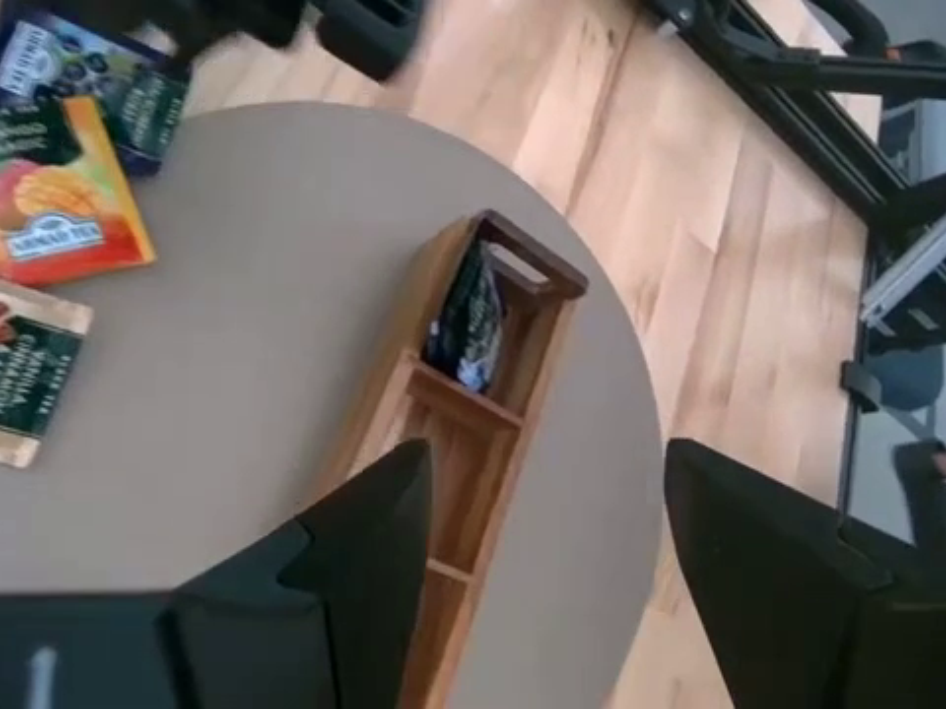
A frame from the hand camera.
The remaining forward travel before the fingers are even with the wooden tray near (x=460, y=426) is 21.1 centimeters.
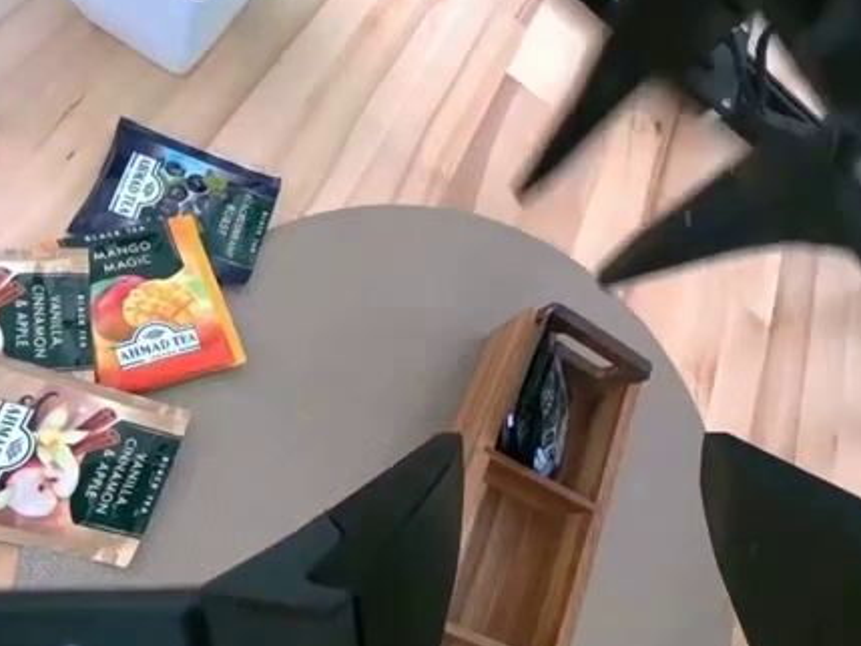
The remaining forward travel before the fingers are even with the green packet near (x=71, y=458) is 13.0 centimeters.
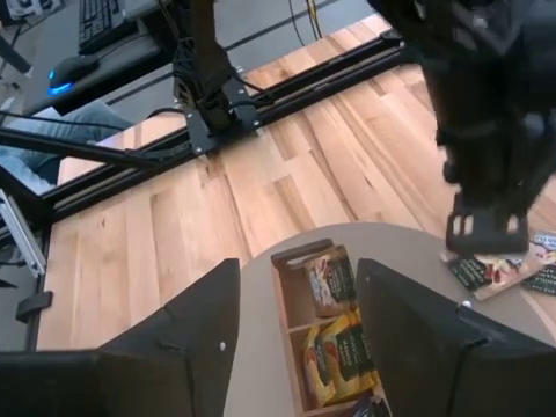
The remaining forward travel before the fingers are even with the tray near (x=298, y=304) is 23.0 centimeters.
